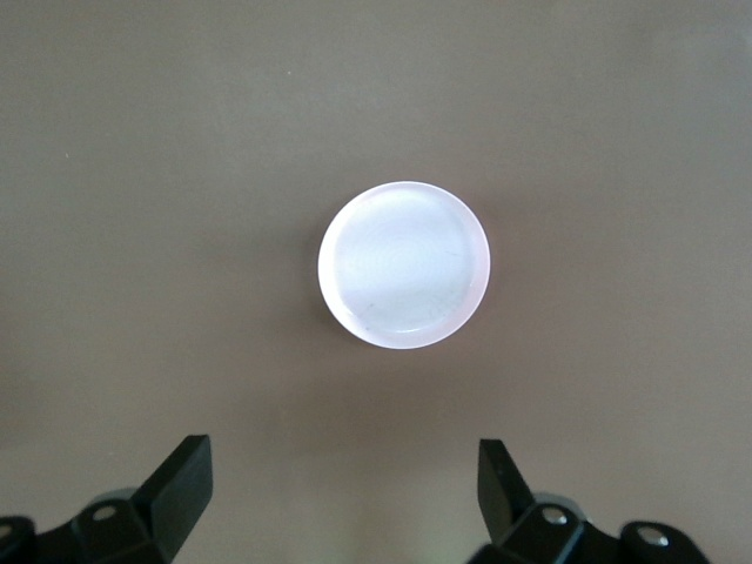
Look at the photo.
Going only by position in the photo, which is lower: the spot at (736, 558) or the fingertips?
In the photo, the spot at (736, 558) appears lower than the fingertips.
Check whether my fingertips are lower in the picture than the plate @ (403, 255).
Yes.
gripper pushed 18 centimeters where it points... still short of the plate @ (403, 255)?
Yes
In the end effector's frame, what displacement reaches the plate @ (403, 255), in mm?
It's 41 millimeters right, 51 millimeters up and 345 millimeters forward in the gripper's frame.
